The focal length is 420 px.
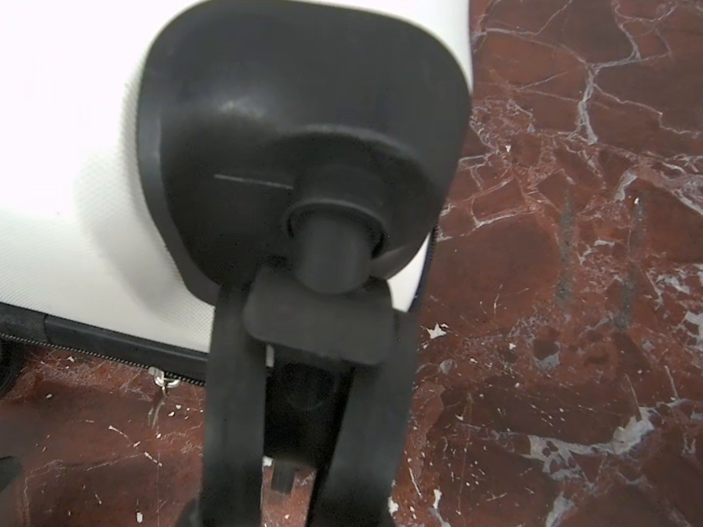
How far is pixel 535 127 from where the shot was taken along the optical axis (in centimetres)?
39.8

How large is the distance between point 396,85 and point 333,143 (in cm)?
1.9

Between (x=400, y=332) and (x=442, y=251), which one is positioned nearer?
(x=400, y=332)

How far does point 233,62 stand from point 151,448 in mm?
250

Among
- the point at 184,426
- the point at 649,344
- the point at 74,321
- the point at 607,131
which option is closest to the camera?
the point at 74,321

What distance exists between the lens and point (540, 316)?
331 millimetres

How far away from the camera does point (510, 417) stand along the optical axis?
0.984ft

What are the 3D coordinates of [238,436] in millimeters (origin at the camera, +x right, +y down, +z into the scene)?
(-21, 30, 74)

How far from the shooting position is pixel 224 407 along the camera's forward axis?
7.5 centimetres

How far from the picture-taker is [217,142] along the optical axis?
84 mm

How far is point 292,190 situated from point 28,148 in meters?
0.07

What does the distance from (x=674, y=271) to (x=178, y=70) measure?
1.273ft

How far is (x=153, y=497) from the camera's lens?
9.64 inches

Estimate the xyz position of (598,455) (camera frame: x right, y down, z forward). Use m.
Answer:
(0.154, 0.116, 0.300)

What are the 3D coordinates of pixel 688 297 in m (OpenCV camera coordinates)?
(0.238, 0.024, 0.354)

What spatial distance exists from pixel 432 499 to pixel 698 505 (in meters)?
0.16

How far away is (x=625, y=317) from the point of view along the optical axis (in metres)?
0.34

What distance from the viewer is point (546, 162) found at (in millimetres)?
385

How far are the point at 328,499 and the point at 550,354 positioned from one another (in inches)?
11.01

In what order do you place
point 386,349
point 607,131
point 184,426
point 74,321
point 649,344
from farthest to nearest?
1. point 607,131
2. point 649,344
3. point 184,426
4. point 74,321
5. point 386,349

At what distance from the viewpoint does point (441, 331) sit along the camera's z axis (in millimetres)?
316

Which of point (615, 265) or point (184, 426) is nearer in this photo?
point (184, 426)

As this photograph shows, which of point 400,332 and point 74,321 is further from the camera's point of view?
point 74,321
